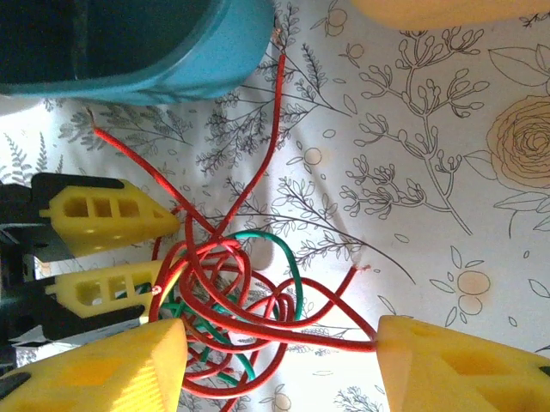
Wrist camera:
| depth reading for the counter at <481, 257> | 0.146 meters. |
| sensor-to-teal tray at <216, 51> distance | 0.133 meters. |
| camera-to-point at <399, 377> distance | 0.078 meters. |
| depth to the point at <385, 358> | 0.087 meters. |
| 3D distance between the teal tray at <216, 51> and the point at <329, 397> | 0.172 meters. |
| real distance the point at <448, 345> to the point at <229, 349> | 0.115 meters. |
| depth to the point at <448, 345> | 0.071 meters. |
| camera-to-point at <329, 397> distance | 0.171 meters. |
